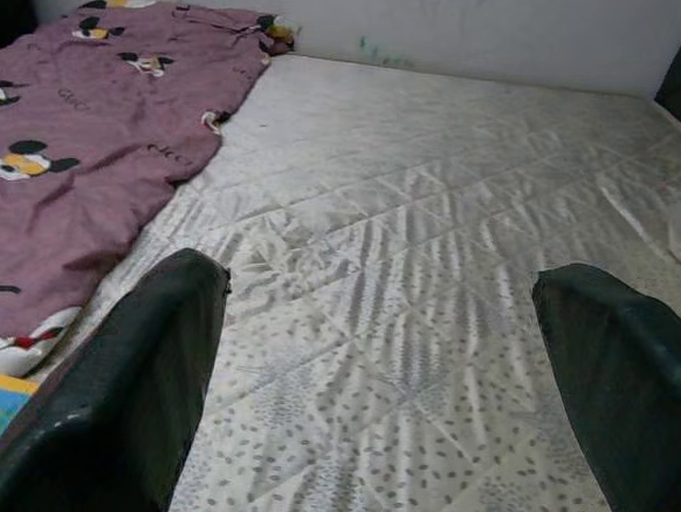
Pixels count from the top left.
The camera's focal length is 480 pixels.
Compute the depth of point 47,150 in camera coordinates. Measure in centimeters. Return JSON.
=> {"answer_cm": 83.1}
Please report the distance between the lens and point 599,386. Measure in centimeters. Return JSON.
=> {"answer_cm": 7.9}
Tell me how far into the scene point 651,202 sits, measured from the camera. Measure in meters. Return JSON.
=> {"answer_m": 0.894}
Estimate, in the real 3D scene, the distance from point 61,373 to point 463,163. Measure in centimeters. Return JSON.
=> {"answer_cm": 95.7}
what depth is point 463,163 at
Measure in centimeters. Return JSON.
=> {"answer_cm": 95.1}
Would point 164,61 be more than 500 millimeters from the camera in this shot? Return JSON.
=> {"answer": true}
